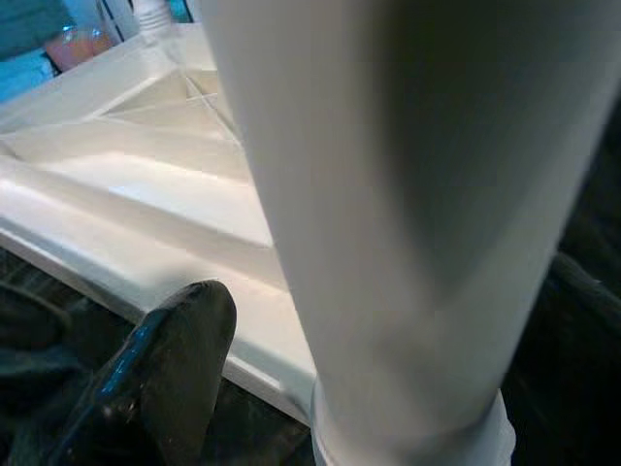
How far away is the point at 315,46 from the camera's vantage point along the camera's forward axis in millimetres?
65

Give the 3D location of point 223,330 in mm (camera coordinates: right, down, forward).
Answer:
(-19, 23, 87)

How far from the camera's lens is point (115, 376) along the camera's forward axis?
0.199ft

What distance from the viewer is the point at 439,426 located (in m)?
0.069

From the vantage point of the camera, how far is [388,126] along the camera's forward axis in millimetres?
64

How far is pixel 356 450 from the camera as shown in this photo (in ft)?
0.255

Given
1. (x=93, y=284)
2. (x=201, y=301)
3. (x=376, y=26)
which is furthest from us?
(x=93, y=284)

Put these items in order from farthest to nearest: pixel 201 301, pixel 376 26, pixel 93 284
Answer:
pixel 93 284, pixel 201 301, pixel 376 26

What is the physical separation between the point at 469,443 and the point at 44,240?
0.242 m

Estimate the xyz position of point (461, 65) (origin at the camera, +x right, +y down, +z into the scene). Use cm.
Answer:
(2.3, -2.5, 6.0)

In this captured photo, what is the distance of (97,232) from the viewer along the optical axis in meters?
0.224

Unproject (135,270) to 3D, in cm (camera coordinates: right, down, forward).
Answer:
(-9.0, 2.1, 20.0)

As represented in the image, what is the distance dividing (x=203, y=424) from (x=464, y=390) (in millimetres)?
52

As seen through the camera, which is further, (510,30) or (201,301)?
(201,301)

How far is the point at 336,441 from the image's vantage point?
7.9cm

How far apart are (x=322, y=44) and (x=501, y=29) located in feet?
0.090

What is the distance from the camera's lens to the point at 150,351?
63mm

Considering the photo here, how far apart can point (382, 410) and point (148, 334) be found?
0.043 metres

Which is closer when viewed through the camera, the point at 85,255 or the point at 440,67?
the point at 440,67

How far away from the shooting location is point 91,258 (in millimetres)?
212

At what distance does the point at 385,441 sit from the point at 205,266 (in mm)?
142

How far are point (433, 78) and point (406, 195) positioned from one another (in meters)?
0.019
